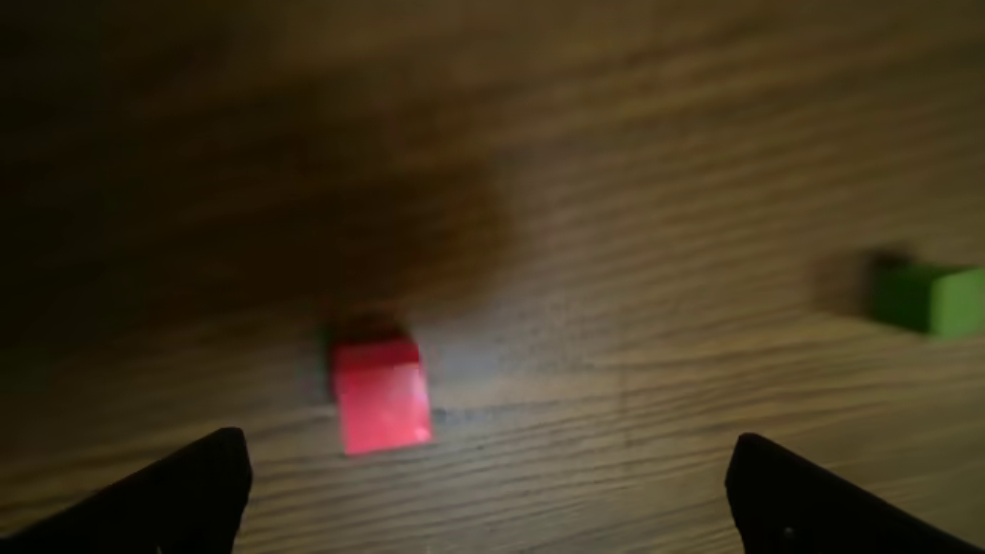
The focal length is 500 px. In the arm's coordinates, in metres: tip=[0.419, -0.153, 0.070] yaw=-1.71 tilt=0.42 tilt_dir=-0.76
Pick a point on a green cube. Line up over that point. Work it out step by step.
Green cube: at (928, 297)
Going straight down, the gripper lands at: (429, 350)
Gap right in the image ≈ 0.198 m
Gap up in the image ≈ 0.021 m
Image right, in the arm's axes = (cos(yaw), sin(yaw)) = (cos(-1.71), sin(-1.71)) = (-0.139, -0.990)
Image up, in the arm's axes = (-sin(yaw), cos(yaw)) = (0.990, -0.139)
Move = gap right * image right + gap up * image up = 0.198 * (-0.139, -0.990) + 0.021 * (0.990, -0.139) = (-0.007, -0.199) m
Goal = tip + move = (0.419, -0.153) + (-0.007, -0.199) = (0.412, -0.352) m
Distance to move = sqrt((-0.007)^2 + (-0.199)^2) = 0.199 m
Lined up to begin with (within 0.02 m)? 0.199 >= 0.02, so no
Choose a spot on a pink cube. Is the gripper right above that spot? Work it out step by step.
Pink cube: at (379, 402)
Going straight down, the gripper lands at: (429, 350)
Gap right in the image ≈ -0.018 m
Gap up in the image ≈ -0.009 m
Image right, in the arm's axes = (cos(yaw), sin(yaw)) = (cos(-1.71), sin(-1.71)) = (-0.139, -0.990)
Image up, in the arm's axes = (-sin(yaw), cos(yaw)) = (0.990, -0.139)
Move = gap right * image right + gap up * image up = -0.018 * (-0.139, -0.990) + (-0.009) * (0.990, -0.139) = (-0.006, 0.019) m
Goal = tip + move = (0.419, -0.153) + (-0.006, 0.019) = (0.413, -0.134) m
Distance to move = sqrt((-0.006)^2 + 0.019^2) = 0.01992 m
Lined up (within 0.02 m)? 0.01992 < 0.02, so yes
